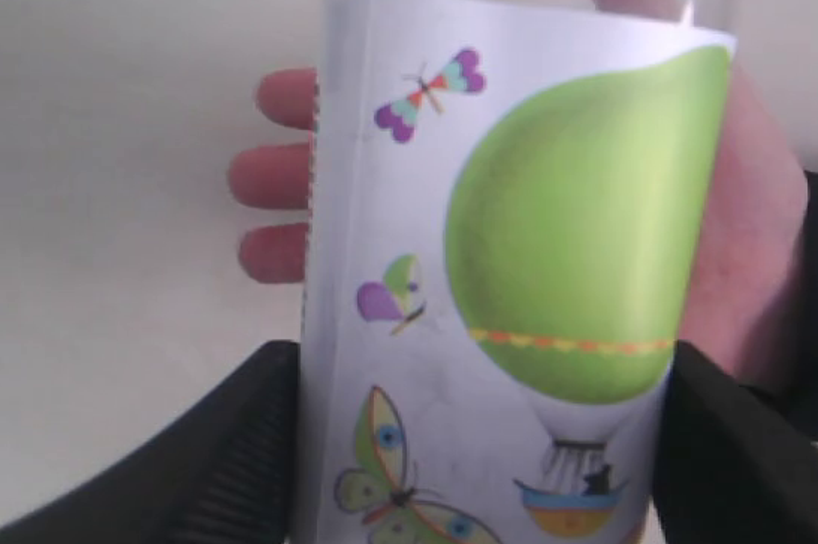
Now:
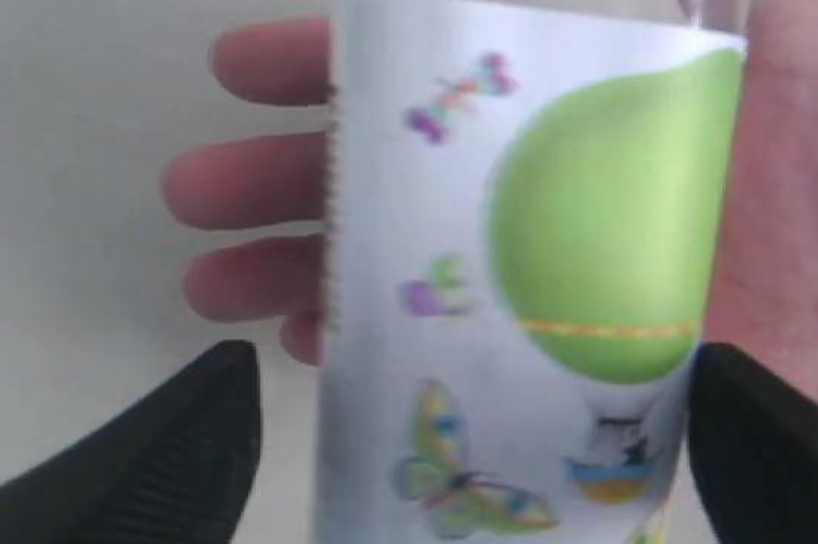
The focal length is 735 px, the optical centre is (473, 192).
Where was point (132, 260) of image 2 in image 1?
[199, 219]
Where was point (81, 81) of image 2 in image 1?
[169, 75]
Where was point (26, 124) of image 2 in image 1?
[124, 107]
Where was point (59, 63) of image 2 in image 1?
[153, 61]
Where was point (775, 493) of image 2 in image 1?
on the gripper
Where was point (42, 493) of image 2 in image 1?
on the gripper
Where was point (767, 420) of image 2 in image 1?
on the gripper
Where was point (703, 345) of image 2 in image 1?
on the gripper
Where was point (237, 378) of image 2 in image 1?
on the gripper
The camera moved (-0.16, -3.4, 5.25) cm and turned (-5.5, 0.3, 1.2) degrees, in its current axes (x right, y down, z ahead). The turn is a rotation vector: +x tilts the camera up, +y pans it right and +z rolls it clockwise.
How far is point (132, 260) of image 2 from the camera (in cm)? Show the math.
Same point in image 1: (199, 219)
Lens distortion: small
With the camera's turn undone = (199, 219) rotated by (5.5, -0.3, -1.2) degrees = (194, 154)
Disparity in y = 154 - 260 = -106 px
Pixels from centre = 154 - 192 = -38 px
Depth = (focal length * move down - pixels from centre * move ahead) / disparity = (735 * (-3.4) - (-38) * 5.25) / (-106) = (-2499 - (-199.5)) / (-106) = -2299.5 / (-106) = 21.7 cm
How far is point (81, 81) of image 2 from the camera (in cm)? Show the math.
Same point in image 1: (169, 75)
Lens distortion: small
With the camera's turn undone = (169, 75) rotated by (5.5, -0.3, -1.2) degrees = (155, 8)
Disparity in x = 155 - 81 = 74 px
Pixels from centre = 155 - 473 = -318 px
Depth = (focal length * move right - pixels from centre * move ahead) / disparity = (735 * (-0.16) - (-318) * 5.25) / 74 = (-117.6 - (-1669.5)) / 74 = 1551.9 / 74 = 21.0 cm
